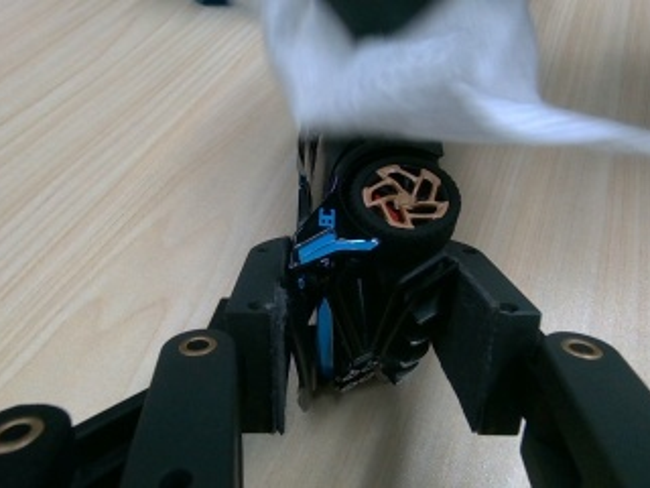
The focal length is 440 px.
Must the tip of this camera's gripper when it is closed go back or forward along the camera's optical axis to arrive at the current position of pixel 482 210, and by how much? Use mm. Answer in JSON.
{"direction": "forward", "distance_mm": 54}

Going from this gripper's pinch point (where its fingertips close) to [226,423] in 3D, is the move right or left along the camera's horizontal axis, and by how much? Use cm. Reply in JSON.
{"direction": "left", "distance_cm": 2.1}

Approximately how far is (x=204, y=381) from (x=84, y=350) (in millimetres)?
102

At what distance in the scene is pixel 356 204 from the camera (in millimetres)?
80

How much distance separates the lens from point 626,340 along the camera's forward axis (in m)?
0.135

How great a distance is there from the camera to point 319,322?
9.1 cm

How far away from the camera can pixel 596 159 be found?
0.595 ft

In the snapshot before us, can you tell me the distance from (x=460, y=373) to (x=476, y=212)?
9.8 centimetres

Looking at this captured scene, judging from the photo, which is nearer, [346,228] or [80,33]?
[346,228]

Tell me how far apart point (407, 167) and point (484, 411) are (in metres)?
0.045

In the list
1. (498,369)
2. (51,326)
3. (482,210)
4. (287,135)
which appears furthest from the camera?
(287,135)

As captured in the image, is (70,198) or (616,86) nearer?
(70,198)

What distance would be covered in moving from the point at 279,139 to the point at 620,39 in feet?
0.623

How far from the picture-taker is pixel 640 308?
141 millimetres

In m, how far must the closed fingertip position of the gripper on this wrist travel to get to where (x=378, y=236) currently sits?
0.036

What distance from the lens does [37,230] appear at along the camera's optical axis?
171 mm

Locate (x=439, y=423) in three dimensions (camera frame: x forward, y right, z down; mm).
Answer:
(123, 32, 50)

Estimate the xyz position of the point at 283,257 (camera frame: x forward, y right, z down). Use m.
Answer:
(0.089, -0.008, 0.003)

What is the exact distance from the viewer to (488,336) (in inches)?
2.79

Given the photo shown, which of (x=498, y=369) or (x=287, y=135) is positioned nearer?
(x=498, y=369)

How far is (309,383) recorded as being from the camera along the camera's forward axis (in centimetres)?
9.8

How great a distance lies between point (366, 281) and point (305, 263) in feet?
0.041

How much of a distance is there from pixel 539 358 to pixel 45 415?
0.070 metres

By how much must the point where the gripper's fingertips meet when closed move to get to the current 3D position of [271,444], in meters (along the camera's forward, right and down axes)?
(0.009, -0.024, 0.048)

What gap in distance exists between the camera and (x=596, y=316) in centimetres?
14.0

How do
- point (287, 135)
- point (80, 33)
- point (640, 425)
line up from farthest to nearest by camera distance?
point (80, 33) → point (287, 135) → point (640, 425)

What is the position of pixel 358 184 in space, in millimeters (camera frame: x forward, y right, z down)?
(82, 6, -11)
